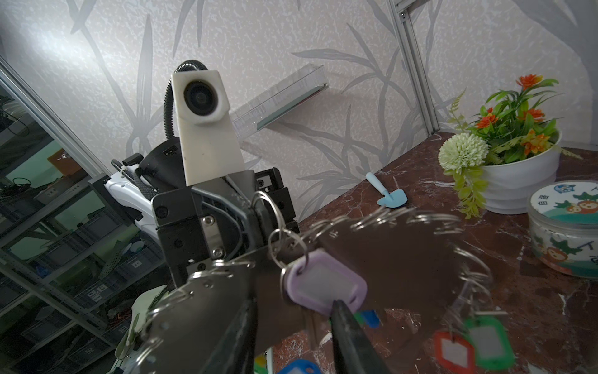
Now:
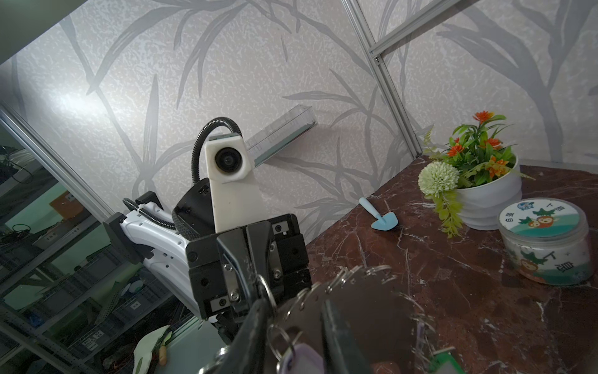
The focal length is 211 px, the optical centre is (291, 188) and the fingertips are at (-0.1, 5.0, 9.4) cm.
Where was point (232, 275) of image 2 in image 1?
[214, 230]
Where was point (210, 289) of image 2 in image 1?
[186, 251]
